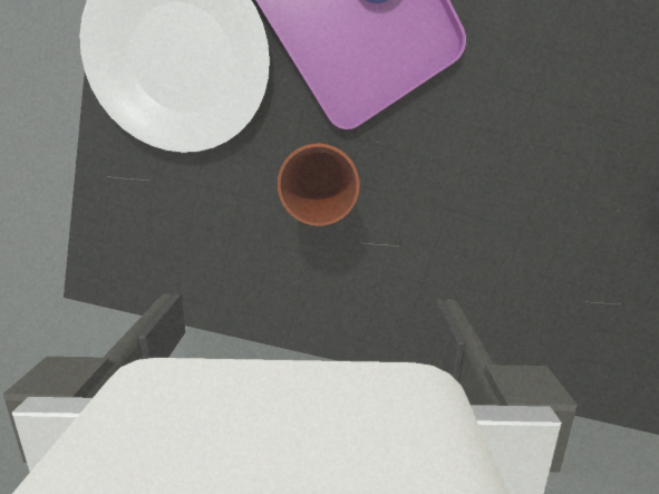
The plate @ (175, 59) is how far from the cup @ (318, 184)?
about 21.1 cm
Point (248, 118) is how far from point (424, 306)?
about 32.8 cm
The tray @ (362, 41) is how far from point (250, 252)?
about 28.5 cm
